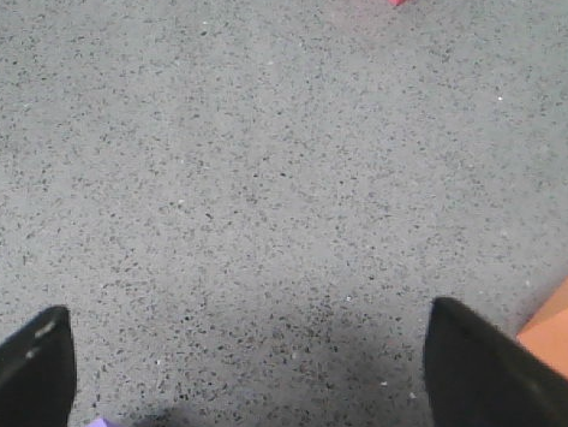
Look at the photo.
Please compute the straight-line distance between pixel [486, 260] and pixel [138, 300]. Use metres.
0.187 m.

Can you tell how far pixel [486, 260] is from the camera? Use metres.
0.331 m.

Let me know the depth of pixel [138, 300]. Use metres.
0.302 m.

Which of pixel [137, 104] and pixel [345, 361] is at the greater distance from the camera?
Pixel [137, 104].

